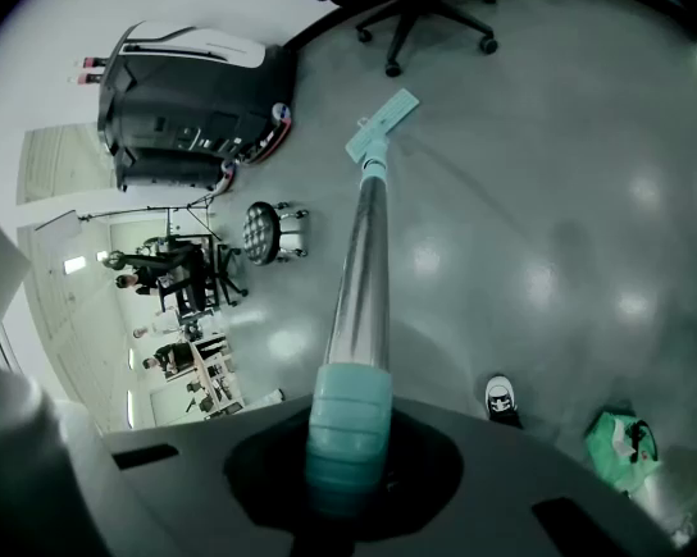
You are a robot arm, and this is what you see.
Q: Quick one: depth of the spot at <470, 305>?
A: 612 millimetres.
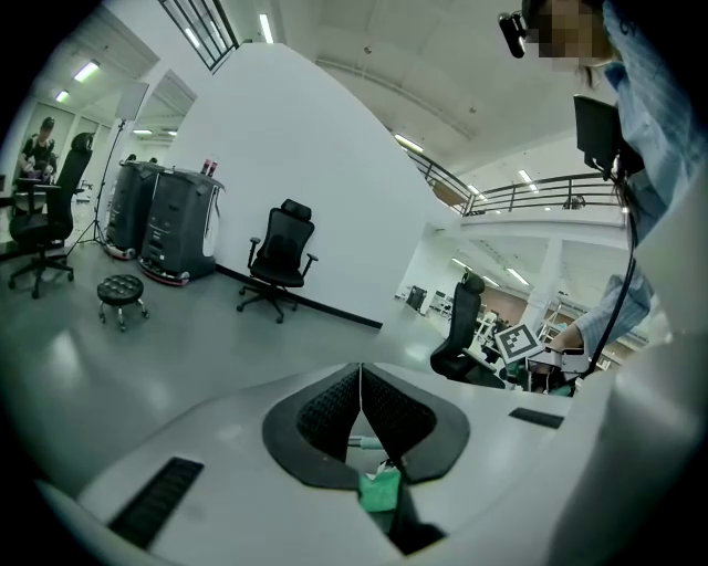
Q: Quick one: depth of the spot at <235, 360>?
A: 895 millimetres.
